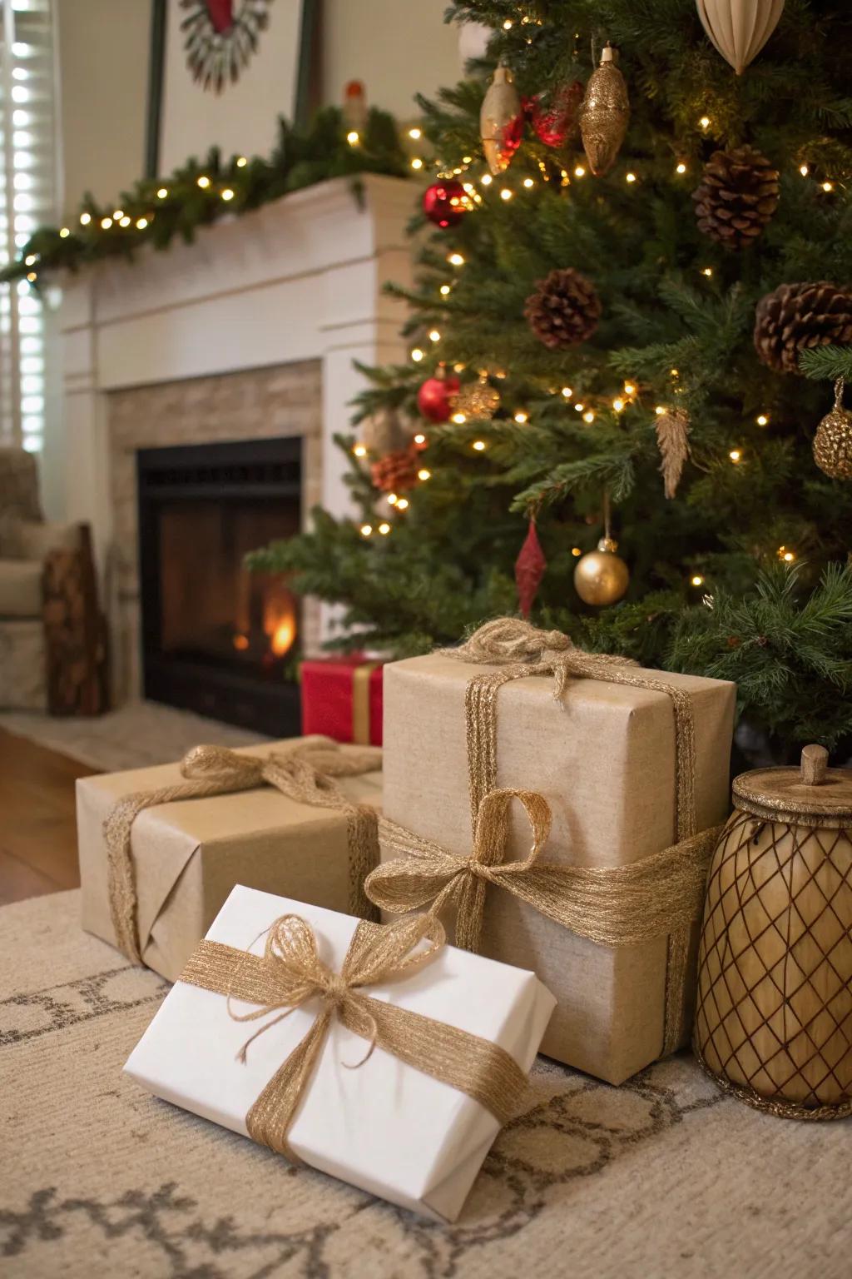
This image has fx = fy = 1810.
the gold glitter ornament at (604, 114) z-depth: 1.68 metres
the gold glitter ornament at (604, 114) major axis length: 0.12 metres
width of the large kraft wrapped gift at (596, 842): 0.32 metres
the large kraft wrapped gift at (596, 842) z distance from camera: 1.50 metres
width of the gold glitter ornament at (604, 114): 0.05 metres
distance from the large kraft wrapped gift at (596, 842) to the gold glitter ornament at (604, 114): 0.68 metres
